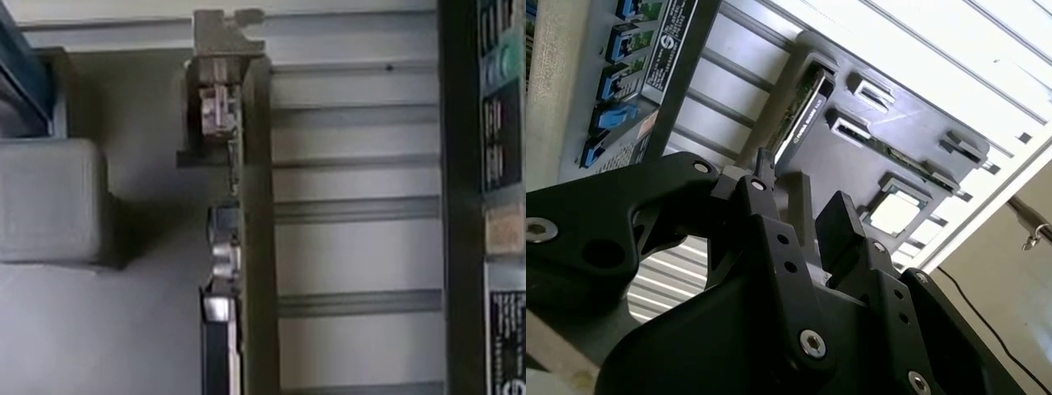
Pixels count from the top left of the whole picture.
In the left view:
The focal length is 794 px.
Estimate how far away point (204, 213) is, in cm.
32.7
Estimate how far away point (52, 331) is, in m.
0.33
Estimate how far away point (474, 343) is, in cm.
31.6
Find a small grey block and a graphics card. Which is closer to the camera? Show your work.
Small grey block: at (43, 197), depth ≈ 18.8 cm
Graphics card: at (228, 350), depth ≈ 25.3 cm
Compare the depths: 18.8 < 25.3
Closer to the camera: small grey block
